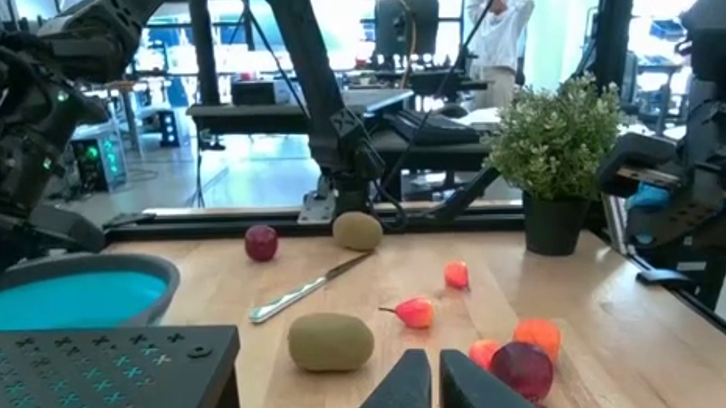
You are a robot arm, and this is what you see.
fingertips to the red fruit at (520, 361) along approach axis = 22.4 cm
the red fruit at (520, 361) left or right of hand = Right
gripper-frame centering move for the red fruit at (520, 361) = 8.7 cm to the right / 12.4 cm down
